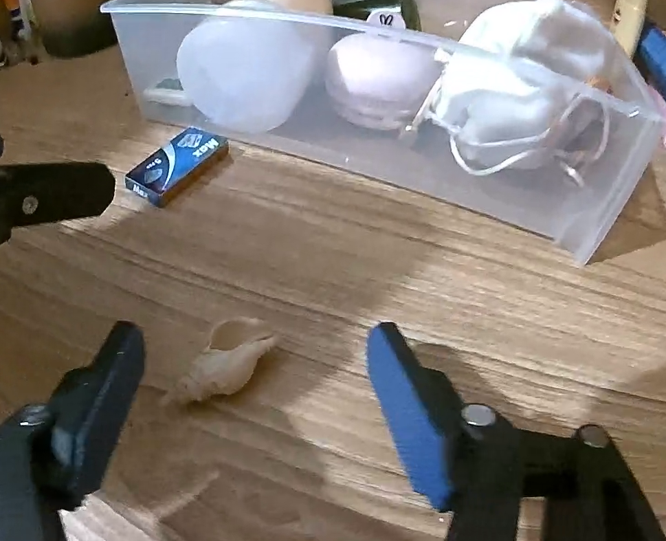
1. Not the pixel distance, the real one: how far is the pale seashell at pixel (x=229, y=362) from pixel (x=69, y=116)?
(a) 0.102 m
(b) 0.212 m
b
2. Please tell me the depth of the white cloth pouch at pixel (x=520, y=78) as seen from the camera.
(a) 0.023 m
(b) 0.041 m
(c) 0.073 m
(d) 0.129 m
d
3. I'm trying to tell which is farther from the camera, the blue Max box at pixel (x=177, y=167) or pixel (x=568, y=331).
(a) pixel (x=568, y=331)
(b) the blue Max box at pixel (x=177, y=167)
b
4. Estimate depth: the pink round case at pixel (x=379, y=74).
(a) 0.079 m
(b) 0.022 m
(c) 0.042 m
(d) 0.151 m
d
5. What is the distance between the camera and the pale seashell at pixel (x=229, y=362)?
(a) 0.071 m
(b) 0.122 m
b
6. hey which is further back, pixel (x=69, y=116) or pixel (x=350, y=99)
(a) pixel (x=69, y=116)
(b) pixel (x=350, y=99)
a
7. How much distance separates the camera from pixel (x=430, y=12)?
(a) 0.681 m
(b) 0.416 m
(c) 1.115 m
(d) 0.254 m
d
8. Guess how far pixel (x=33, y=65) is from the lens.
(a) 0.275 m
(b) 0.169 m
a
